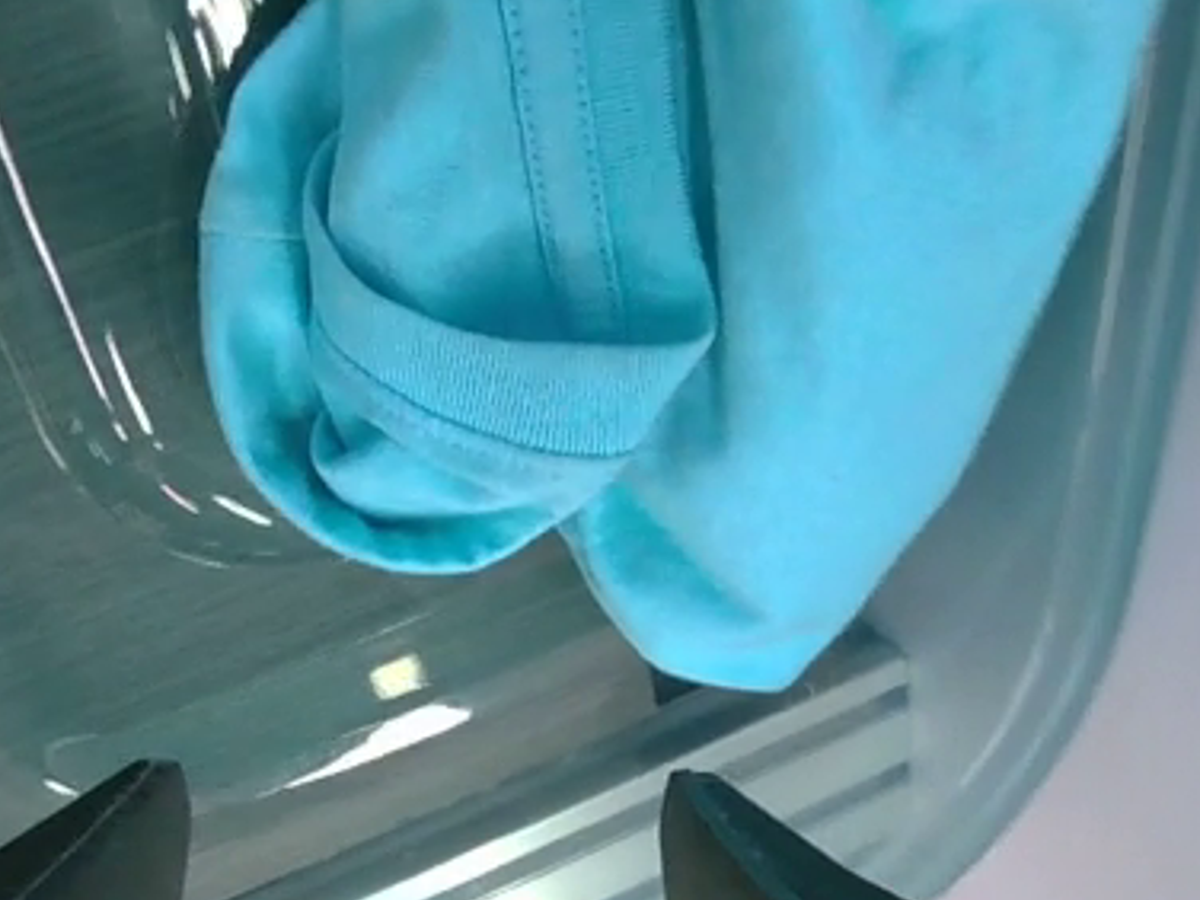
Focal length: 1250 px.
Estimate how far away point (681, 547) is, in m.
0.222
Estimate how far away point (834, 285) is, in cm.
17.2
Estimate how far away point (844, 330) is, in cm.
17.7
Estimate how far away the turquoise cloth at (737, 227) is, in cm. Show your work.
Actual span ≈ 12.1 cm
Opposite edges: (233, 111), (1042, 297)
Apparent span = √((1042 − 233)² + (297 − 111)²) = 830 px
Distance = focal length × actual span / apparent span = 1250 × 12.1 / 830 = 18.2 cm
